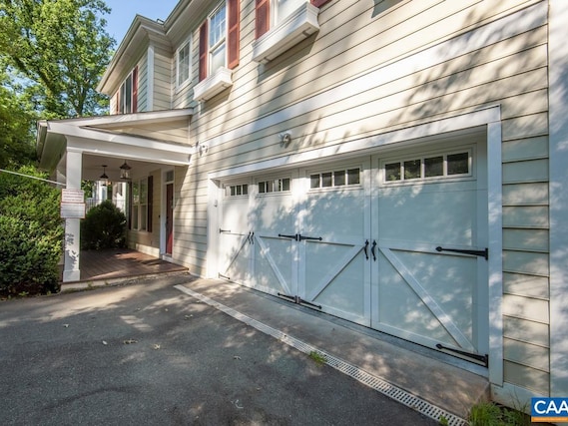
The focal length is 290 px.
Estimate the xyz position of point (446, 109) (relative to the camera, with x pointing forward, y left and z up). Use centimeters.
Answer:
(277, -149, 95)

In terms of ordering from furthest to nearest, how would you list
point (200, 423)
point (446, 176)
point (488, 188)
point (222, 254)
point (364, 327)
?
point (222, 254)
point (364, 327)
point (446, 176)
point (488, 188)
point (200, 423)

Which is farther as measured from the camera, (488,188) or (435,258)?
(435,258)

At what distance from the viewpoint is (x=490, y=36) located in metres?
2.54

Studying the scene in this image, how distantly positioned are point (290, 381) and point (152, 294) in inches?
135

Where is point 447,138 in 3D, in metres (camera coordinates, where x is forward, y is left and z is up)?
(2.86, -1.55, 0.71)

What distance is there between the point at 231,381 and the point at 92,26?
68.8ft

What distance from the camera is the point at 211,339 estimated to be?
3.30 meters

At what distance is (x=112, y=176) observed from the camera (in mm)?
9960

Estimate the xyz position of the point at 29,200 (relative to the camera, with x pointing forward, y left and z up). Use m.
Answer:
(4.92, 4.45, 0.23)

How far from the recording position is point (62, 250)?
16.9ft

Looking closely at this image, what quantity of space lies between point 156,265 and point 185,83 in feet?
15.0

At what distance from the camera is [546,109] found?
225cm

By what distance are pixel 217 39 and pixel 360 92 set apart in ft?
14.0

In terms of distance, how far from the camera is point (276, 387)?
2.44 metres

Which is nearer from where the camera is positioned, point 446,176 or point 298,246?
point 446,176

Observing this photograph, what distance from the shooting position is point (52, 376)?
2449 mm

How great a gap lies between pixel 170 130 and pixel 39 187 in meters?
2.74

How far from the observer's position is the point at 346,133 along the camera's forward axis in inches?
141

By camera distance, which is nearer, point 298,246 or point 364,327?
point 364,327

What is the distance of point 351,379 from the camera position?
2568mm

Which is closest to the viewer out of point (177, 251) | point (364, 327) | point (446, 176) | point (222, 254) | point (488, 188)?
point (488, 188)

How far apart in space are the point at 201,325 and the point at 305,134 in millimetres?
2900
